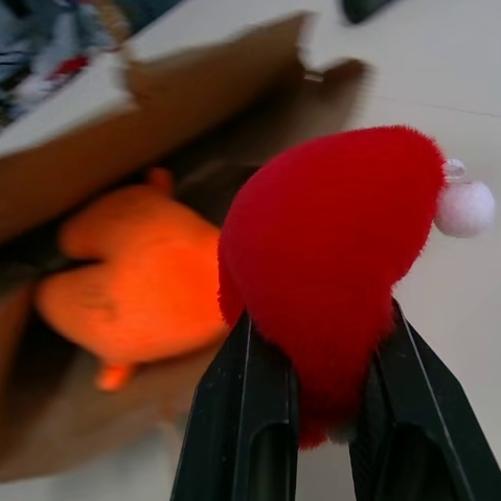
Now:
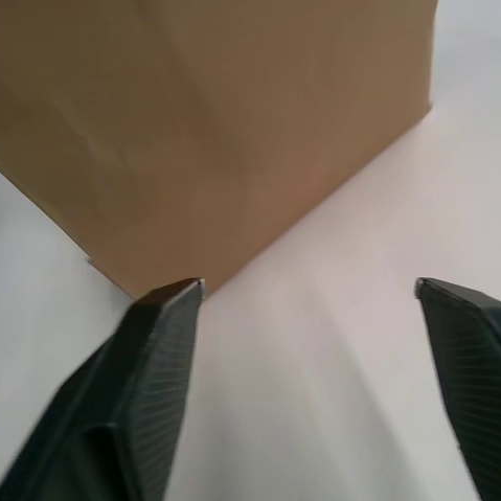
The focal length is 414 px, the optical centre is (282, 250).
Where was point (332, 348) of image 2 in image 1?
out of view
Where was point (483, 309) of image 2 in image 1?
on the gripper
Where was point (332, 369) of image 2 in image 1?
out of view
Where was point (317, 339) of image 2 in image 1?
out of view
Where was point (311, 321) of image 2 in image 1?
out of view
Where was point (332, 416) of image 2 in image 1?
out of view
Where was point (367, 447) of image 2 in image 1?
out of view
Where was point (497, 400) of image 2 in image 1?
on the gripper
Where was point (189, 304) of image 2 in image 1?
on the gripper
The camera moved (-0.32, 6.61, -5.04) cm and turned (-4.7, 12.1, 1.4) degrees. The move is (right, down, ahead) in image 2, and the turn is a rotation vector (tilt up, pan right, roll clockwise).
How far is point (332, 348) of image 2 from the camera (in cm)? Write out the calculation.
In image 1: out of view, so can't triangulate
Depth by eye ≈ 17.6 cm
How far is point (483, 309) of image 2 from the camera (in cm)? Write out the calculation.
In image 1: it moves with the camera, so can't triangulate
Depth by eye ≈ 7.2 cm
